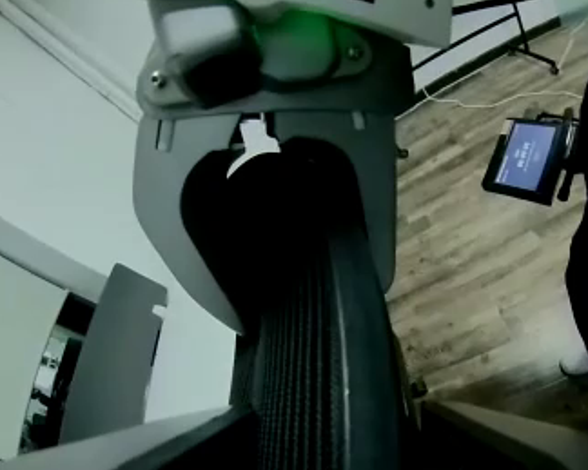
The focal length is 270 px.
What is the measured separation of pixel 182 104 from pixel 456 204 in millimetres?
1490

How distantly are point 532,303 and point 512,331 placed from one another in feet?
0.445

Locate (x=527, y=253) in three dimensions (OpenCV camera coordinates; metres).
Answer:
(0.966, 0.048, 0.900)

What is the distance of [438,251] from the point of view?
4.015ft

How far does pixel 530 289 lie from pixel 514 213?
39.8 centimetres

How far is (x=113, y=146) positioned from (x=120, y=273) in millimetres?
838

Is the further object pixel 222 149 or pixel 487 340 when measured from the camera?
pixel 487 340

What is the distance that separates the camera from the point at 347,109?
12.3cm

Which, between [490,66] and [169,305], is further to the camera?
[490,66]

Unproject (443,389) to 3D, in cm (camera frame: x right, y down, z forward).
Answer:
(57.5, 59.6, 85.7)

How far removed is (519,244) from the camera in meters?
0.944

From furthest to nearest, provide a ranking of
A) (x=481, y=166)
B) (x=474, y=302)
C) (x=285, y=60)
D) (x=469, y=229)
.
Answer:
(x=481, y=166), (x=469, y=229), (x=474, y=302), (x=285, y=60)

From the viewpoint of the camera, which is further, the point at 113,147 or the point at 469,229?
the point at 113,147

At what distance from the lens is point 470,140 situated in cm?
146.9

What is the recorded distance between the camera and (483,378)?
77.5 cm

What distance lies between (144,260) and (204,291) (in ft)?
4.034

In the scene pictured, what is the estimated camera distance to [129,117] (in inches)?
64.52

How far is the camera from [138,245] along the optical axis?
3.961ft

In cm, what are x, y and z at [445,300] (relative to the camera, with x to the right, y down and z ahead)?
(66.3, 27.8, 106.1)

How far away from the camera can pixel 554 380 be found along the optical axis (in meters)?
0.595

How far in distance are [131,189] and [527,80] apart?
2537 mm

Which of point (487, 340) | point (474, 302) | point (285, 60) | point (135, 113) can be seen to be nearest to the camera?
point (285, 60)

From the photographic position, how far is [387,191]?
129mm
